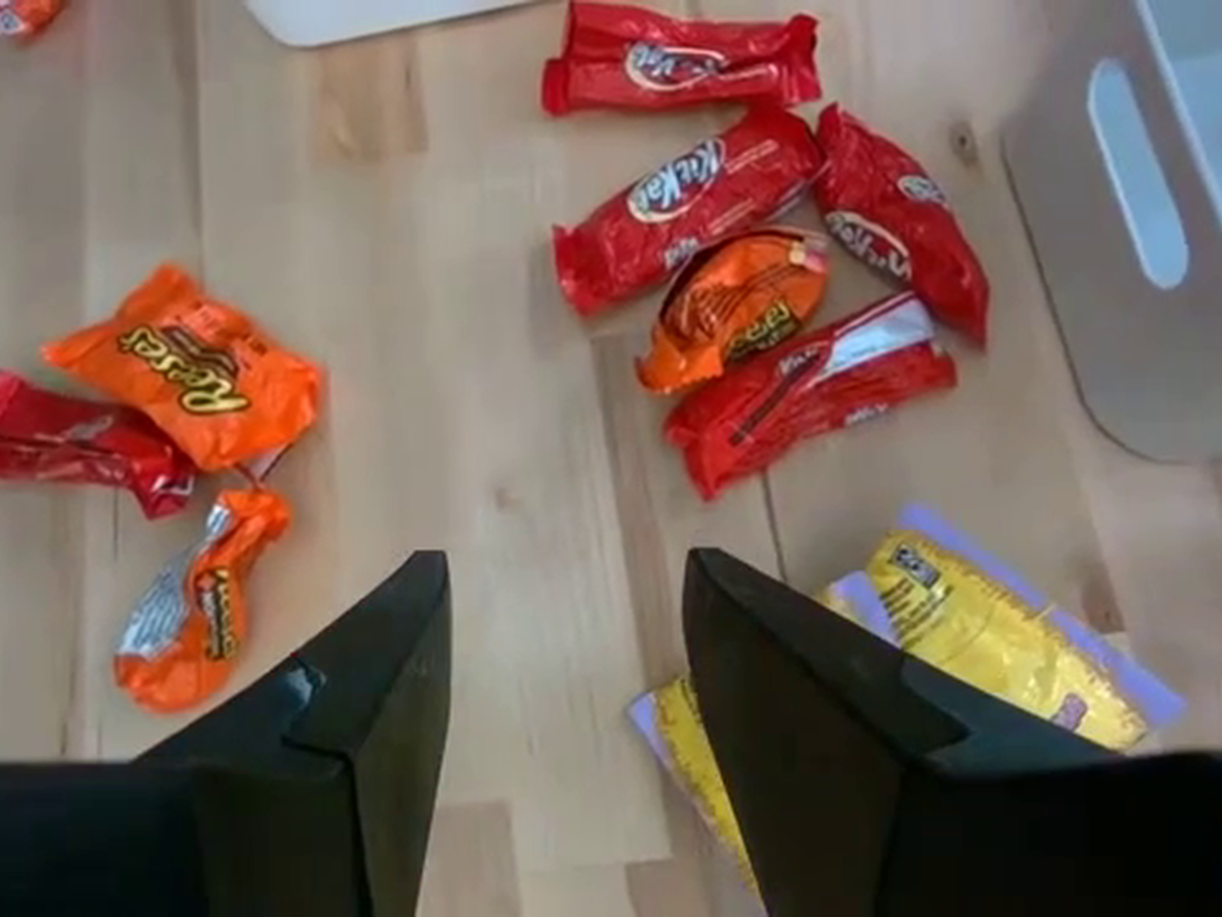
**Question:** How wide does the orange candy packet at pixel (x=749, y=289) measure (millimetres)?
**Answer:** Approx. 33 mm.

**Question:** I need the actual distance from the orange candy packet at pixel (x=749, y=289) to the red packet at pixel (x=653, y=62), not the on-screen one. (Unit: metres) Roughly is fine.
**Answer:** Approx. 0.09 m.

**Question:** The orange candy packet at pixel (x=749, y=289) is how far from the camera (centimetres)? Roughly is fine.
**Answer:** Approx. 24 cm.

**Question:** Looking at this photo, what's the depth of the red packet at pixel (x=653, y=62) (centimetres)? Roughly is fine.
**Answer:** Approx. 27 cm.

